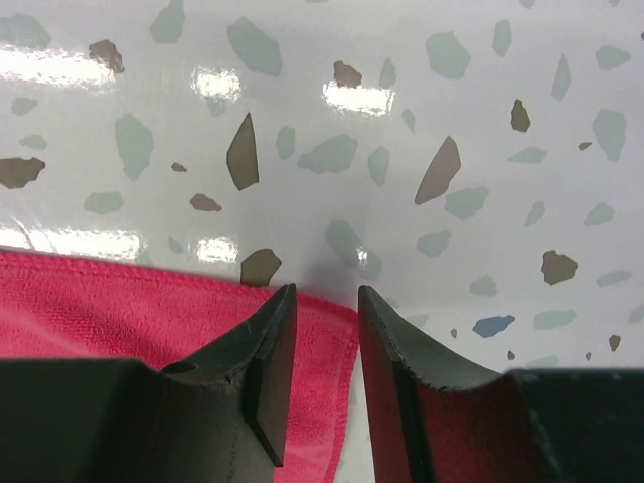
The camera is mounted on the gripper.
Which is farther away in this picture, the spot at (278, 415) or the spot at (578, 173)? -> The spot at (578, 173)
Check whether the distance from the camera to the spot at (172, 158) is below 9 centimeters. -> No
What's the distance between the spot at (465, 157) and the spot at (480, 161)? -> 0.7 centimeters
Q: distance between the spot at (172, 158) and the spot at (67, 195)? -> 4.1 centimeters
